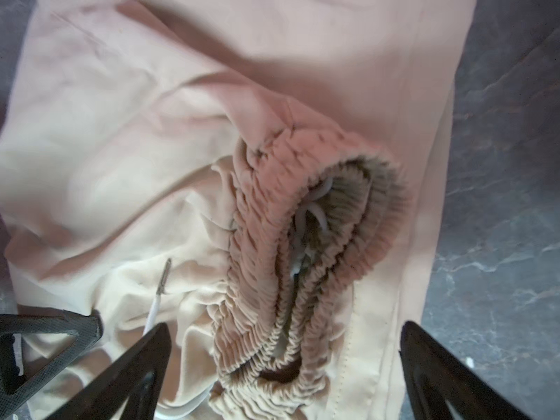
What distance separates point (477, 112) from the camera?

0.132 metres.

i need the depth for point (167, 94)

0.131 metres.

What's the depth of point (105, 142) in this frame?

0.143 metres.

